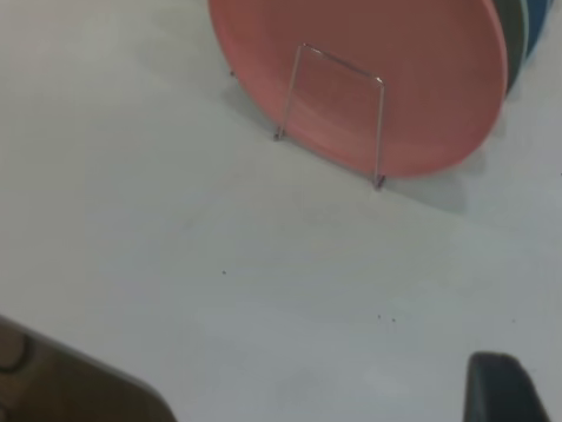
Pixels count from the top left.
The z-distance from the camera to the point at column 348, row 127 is 0.509 m.
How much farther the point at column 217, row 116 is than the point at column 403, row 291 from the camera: 0.072 m.
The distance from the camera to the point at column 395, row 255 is 0.481 m.
